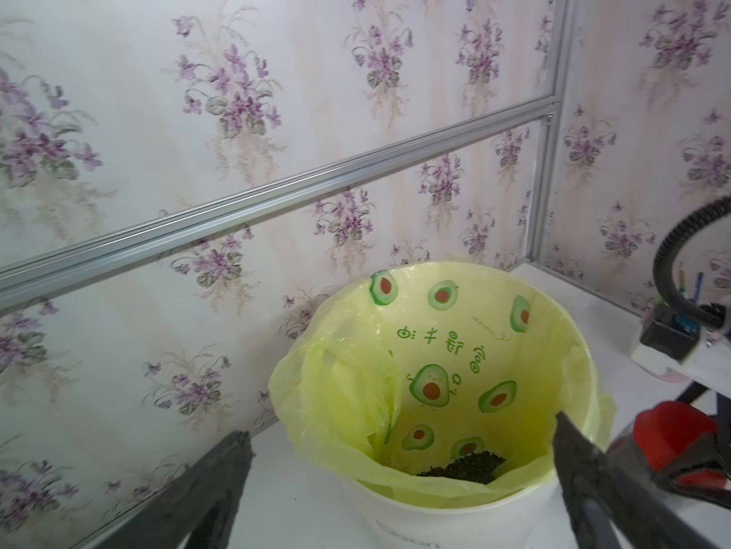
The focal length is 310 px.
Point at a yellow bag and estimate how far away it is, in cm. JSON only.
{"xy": [437, 364], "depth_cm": 43.3}
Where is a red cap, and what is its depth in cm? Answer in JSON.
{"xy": [669, 427], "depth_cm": 29.3}
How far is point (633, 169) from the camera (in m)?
0.665
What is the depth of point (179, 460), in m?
0.517
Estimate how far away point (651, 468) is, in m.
0.300
